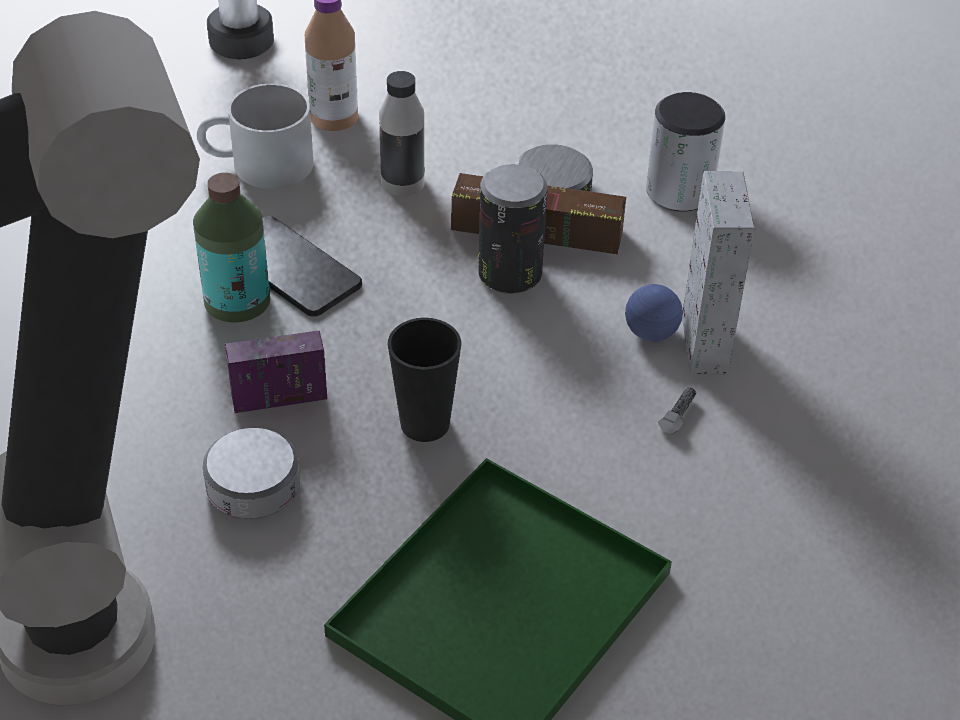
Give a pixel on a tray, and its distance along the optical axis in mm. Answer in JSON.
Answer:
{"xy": [499, 601], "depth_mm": 1386}

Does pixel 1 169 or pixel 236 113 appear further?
pixel 236 113

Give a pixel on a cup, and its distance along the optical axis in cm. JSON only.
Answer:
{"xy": [424, 385], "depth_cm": 145.1}

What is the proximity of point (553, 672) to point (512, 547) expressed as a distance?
0.133m

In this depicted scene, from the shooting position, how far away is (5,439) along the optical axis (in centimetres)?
150.9

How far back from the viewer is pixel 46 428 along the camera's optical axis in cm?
113.1

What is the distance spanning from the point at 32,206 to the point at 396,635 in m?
0.518

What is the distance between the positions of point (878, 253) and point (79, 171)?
3.274ft

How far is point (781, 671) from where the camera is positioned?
52.94 inches

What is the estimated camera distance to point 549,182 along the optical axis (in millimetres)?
1734

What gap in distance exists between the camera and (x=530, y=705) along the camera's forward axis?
1.313 m

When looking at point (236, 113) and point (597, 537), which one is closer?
point (597, 537)

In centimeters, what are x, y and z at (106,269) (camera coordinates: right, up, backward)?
(-24.0, 5.8, -104.6)

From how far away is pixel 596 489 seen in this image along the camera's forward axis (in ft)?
4.854

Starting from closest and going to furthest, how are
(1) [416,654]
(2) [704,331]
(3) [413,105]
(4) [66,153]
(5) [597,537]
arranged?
1. (4) [66,153]
2. (1) [416,654]
3. (5) [597,537]
4. (2) [704,331]
5. (3) [413,105]

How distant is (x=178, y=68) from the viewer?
6.323ft

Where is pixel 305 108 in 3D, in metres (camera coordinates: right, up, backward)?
(-0.190, 0.274, -1.770)

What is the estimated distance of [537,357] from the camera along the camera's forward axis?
1598 mm

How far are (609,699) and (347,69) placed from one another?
0.804 metres
